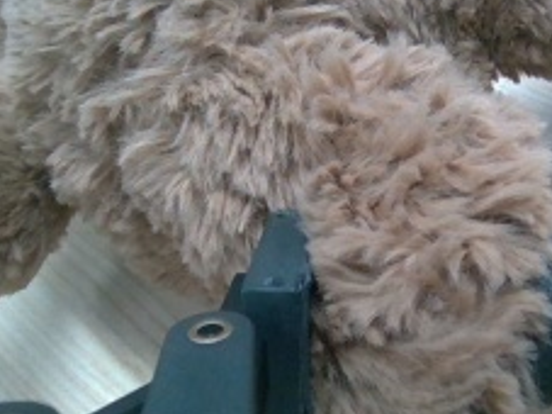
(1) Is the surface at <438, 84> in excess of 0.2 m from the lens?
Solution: No.
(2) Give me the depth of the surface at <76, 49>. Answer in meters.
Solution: 0.123 m.
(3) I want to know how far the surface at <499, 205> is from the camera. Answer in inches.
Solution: 2.9 in.
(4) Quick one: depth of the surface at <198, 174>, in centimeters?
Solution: 9.9 cm.
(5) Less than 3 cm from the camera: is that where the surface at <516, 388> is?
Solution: No.
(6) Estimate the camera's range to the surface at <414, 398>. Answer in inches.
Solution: 2.7 in.
